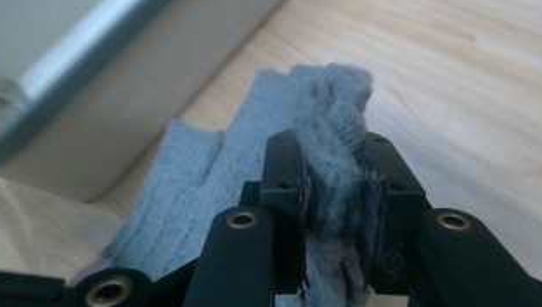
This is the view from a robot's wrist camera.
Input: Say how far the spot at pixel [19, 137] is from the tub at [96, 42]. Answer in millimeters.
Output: I get 61 millimeters.
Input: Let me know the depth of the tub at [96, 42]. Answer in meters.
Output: It's about 0.197 meters away.
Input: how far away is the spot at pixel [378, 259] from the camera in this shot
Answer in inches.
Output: Around 3.1 inches.
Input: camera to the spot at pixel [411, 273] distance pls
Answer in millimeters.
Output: It's roughly 74 millimeters from the lens.
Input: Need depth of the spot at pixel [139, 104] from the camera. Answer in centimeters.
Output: The depth is 24.2 centimeters.
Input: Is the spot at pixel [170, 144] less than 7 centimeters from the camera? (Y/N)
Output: N
